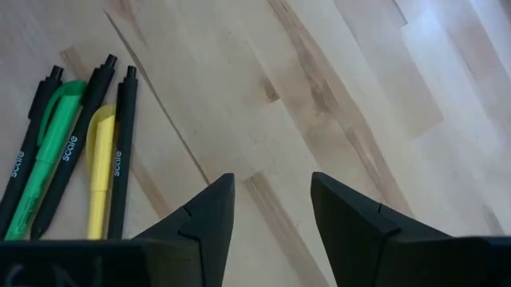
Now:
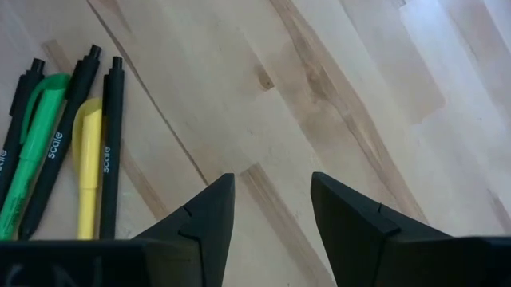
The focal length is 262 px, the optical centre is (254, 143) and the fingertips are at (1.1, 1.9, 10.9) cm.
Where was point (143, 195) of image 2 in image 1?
[150, 198]
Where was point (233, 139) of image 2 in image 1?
[237, 147]
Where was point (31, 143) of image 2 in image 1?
[47, 145]
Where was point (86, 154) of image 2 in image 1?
[99, 157]
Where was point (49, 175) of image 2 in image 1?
[62, 177]
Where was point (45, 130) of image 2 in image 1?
[61, 133]
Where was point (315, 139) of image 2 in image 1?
[317, 150]
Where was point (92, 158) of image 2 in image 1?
[104, 161]
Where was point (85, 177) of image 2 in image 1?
[96, 179]
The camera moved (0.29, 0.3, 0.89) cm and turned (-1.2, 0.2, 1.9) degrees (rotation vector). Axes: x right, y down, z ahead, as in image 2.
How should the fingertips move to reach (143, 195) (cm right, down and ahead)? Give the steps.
In image 1: (150, 198)
Lens distortion: small
With the camera's turn undone = (150, 198) rotated by (1.2, -0.2, -1.9) degrees = (151, 196)
Parallax in x = 151 - 143 = 8 px, too small to triangulate
Estimated depth ~ 19.1 cm
Right of the camera ~ -8.2 cm
Down from the camera ~ 3.9 cm
From the fingertips = (right, down, depth) - fingertips = (-8.2, 3.9, 19.1) - (1.1, 1.9, 10.9) = (-9.3, 2.0, 8.2) cm
Between the fingers? no
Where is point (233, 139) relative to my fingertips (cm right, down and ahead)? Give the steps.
In image 1: (237, 147)
Lens distortion: small
With the camera's turn undone = (237, 147) rotated by (1.2, -0.2, -1.9) degrees = (236, 142)
Parallax in x = 236 - 233 = 3 px, too small to triangulate
Estimated depth ~ 20.4 cm
Right of the camera = (x - centre x) * depth / focal length = (233 - 254) * 20.4 / 262 = -1.6 cm
Down from the camera = (y - centre y) * depth / focal length = (139 - 143) * 20.4 / 262 = -0.3 cm
From the fingertips = (right, down, depth) - fingertips = (-1.6, -0.3, 20.4) - (1.1, 1.9, 10.9) = (-2.7, -2.2, 9.5) cm
Between the fingers? no
